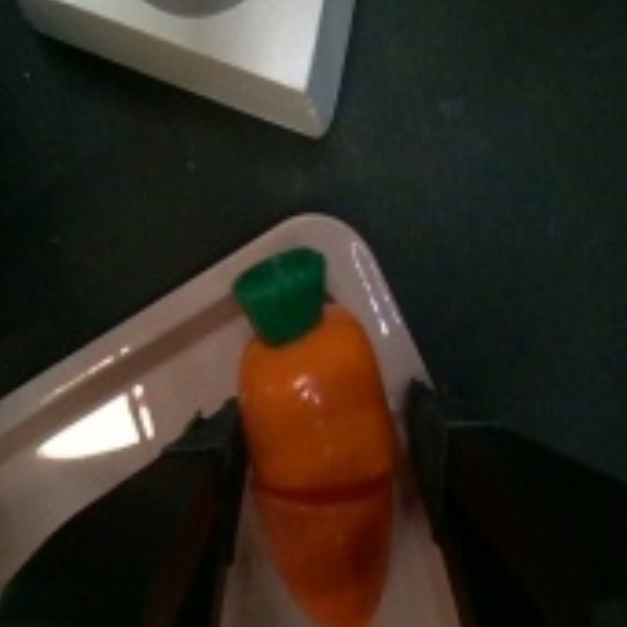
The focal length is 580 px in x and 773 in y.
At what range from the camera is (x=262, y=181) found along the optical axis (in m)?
0.146

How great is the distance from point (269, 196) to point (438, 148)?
4.3cm

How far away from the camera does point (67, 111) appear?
145mm

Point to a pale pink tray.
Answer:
(64, 474)

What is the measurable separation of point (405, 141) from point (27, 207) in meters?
0.098

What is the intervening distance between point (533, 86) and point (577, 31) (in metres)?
0.014

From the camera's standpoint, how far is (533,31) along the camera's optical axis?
0.143 meters

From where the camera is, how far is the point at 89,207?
0.147m

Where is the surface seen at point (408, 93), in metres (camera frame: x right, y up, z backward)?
(0.023, 0.040, -0.144)

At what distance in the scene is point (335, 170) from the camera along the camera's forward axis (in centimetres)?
14.5

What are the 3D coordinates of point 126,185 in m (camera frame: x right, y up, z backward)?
(-0.048, 0.024, -0.147)

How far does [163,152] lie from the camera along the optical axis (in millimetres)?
146

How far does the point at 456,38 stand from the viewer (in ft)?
0.469

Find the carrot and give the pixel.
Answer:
(320, 474)

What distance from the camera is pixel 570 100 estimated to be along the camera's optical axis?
144mm
